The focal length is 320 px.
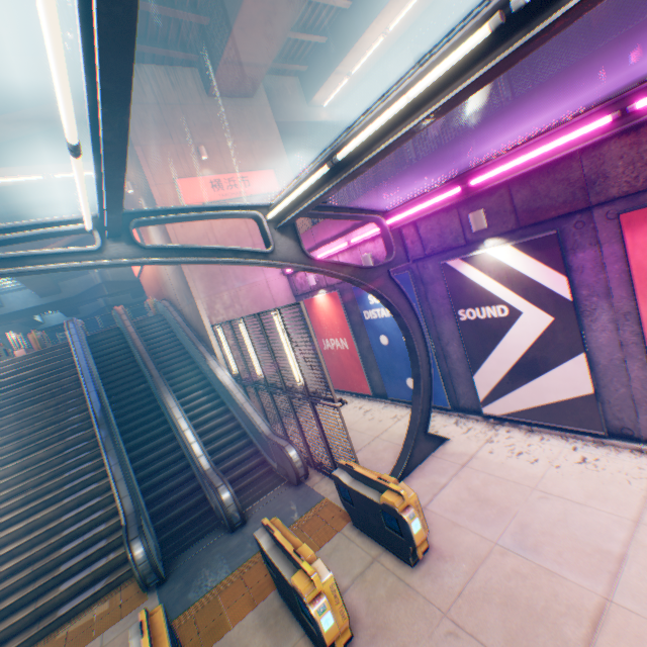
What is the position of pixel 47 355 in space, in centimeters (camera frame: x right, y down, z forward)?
(-1140, 131, 1334)

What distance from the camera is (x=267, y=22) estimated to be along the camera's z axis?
429 inches

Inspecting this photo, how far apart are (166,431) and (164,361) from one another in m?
3.83

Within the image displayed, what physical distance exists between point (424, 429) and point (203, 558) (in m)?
6.05

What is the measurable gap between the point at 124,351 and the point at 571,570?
1597 cm

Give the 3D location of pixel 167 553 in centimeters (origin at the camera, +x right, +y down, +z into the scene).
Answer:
(-389, 572, 805)

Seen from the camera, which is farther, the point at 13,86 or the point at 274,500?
the point at 13,86

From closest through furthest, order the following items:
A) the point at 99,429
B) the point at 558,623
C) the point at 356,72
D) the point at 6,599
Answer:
the point at 558,623, the point at 6,599, the point at 99,429, the point at 356,72

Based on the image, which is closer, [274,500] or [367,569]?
[367,569]

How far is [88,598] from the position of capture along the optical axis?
722 cm

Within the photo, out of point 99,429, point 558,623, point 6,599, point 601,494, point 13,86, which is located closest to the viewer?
point 558,623

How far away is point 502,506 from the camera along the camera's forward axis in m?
6.14

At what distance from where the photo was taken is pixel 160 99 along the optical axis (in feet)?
41.3

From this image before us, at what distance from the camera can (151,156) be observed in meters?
12.2

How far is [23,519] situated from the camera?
8516 millimetres

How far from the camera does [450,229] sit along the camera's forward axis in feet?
26.0

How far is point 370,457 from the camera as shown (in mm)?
9141

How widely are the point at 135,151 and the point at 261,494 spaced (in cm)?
1279

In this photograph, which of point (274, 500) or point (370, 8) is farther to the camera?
point (370, 8)

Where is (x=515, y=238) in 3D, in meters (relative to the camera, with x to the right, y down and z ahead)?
(4.07, -1.82, 6.88)

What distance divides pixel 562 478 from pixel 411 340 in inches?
159

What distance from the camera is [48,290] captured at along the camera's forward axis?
36031 mm

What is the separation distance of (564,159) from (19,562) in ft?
47.7
